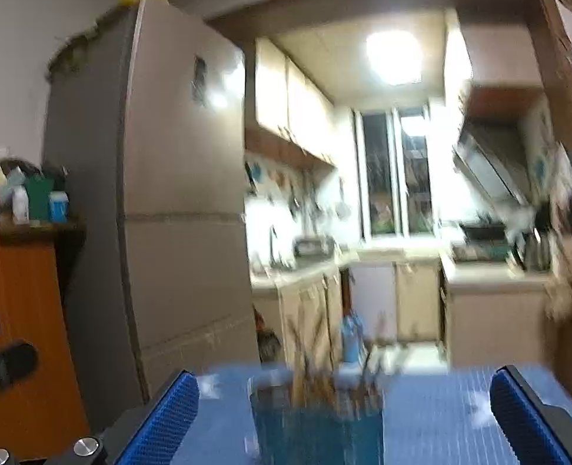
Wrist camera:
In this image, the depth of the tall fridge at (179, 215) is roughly 1.04m.
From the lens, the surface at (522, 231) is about 1.44m away.
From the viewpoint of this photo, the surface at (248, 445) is 0.48m away.
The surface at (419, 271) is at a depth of 2.78m.
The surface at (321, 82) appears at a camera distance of 2.95m.
